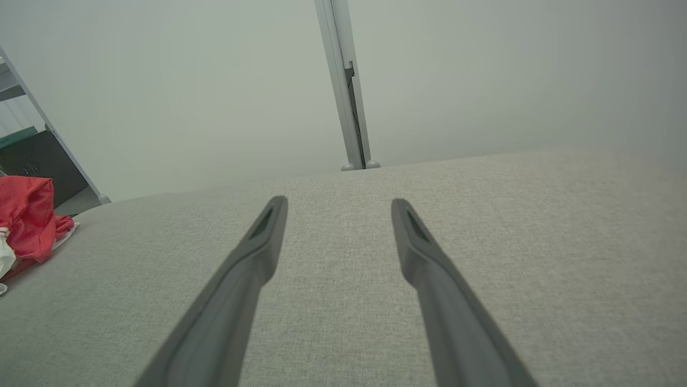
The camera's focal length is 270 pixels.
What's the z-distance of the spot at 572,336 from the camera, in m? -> 0.162 m.
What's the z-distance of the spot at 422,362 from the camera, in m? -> 0.167 m.
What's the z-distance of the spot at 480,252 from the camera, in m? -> 0.231 m.
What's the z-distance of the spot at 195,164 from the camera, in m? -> 0.819 m.
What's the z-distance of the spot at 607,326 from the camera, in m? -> 0.161 m.
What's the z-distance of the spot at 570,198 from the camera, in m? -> 0.272 m.
